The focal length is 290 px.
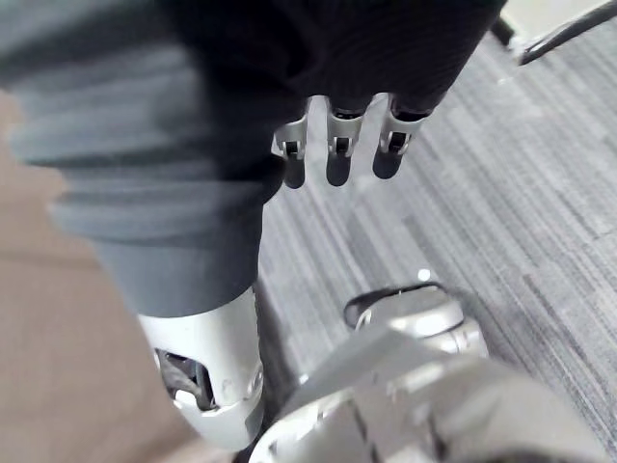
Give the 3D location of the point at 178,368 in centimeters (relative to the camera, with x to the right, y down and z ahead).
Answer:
(-4.6, 4.8, 11.0)

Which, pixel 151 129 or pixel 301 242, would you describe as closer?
pixel 151 129

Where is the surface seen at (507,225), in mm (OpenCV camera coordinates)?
(442, -38, 622)

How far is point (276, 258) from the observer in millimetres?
747

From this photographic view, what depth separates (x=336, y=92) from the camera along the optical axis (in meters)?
0.067

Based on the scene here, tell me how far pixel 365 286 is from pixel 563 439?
0.467 metres

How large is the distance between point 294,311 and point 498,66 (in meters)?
0.736

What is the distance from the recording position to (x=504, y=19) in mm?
572

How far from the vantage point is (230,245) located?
6.1cm

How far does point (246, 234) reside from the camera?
0.204ft

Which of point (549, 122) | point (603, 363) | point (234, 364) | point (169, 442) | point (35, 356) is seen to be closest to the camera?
point (234, 364)

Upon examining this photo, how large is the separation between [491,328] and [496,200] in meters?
0.277

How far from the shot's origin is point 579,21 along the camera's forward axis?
0.574m

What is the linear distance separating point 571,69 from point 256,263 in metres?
0.948

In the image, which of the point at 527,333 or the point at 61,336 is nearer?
the point at 61,336

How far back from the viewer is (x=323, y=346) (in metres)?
0.652

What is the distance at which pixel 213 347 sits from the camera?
0.339 ft

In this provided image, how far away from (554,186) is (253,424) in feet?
2.507

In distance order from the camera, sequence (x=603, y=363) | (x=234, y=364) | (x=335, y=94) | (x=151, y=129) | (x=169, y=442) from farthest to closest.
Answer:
1. (x=603, y=363)
2. (x=169, y=442)
3. (x=234, y=364)
4. (x=335, y=94)
5. (x=151, y=129)

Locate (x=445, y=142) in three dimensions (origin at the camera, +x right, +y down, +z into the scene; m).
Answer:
(0.352, -0.244, 0.708)

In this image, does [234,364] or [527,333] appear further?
[527,333]

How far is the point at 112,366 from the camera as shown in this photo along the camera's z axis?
1.211ft

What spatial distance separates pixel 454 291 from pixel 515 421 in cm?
45.3
